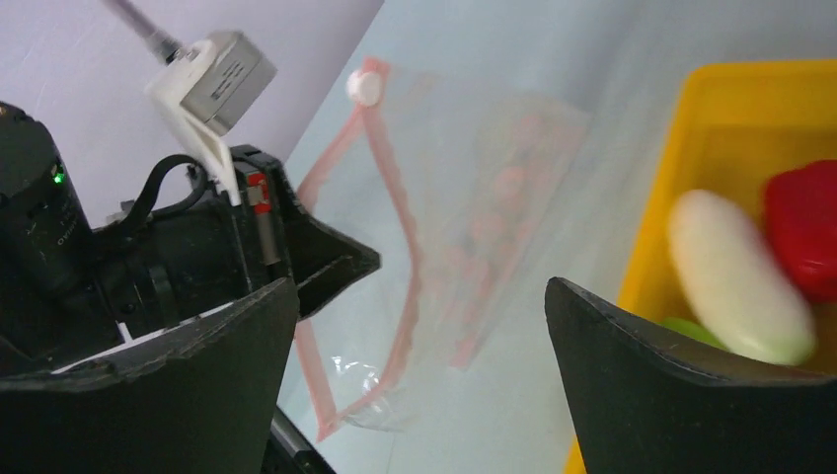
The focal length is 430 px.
<question>Suppose the picture is shown in a mirror. Does the smooth white radish then appear on the left?</question>
<answer>Yes</answer>
<question>Once the photo is flipped left to right, which side of the frame holds the yellow plastic tray at (754,127), right or left?</question>
<answer>Left</answer>
